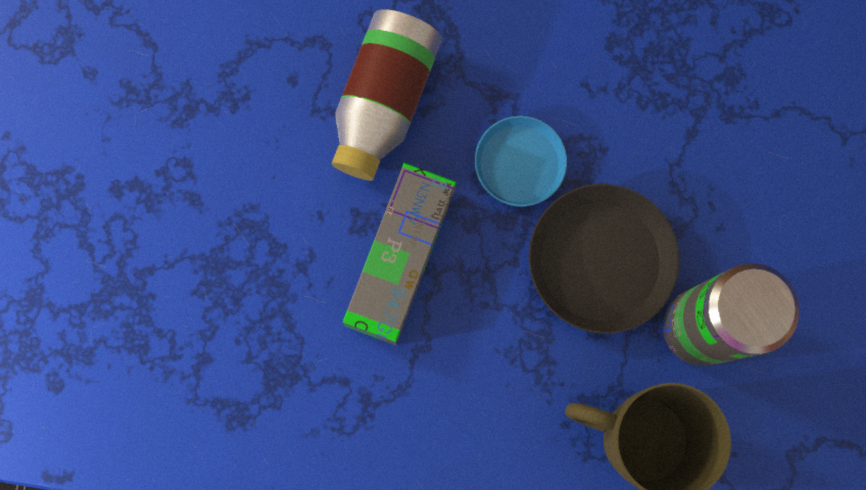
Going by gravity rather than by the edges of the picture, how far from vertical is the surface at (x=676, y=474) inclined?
8 degrees
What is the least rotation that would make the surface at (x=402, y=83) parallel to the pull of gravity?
59 degrees
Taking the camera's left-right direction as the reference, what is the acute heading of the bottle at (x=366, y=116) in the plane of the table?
70 degrees
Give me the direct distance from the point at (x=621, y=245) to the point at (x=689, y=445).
14.2 cm
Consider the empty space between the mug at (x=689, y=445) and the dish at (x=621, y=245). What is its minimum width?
4.3 cm
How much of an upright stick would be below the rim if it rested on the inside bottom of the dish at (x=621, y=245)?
1.6 cm
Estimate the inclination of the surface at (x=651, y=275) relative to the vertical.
90 degrees
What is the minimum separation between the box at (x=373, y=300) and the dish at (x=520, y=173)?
1.7 cm
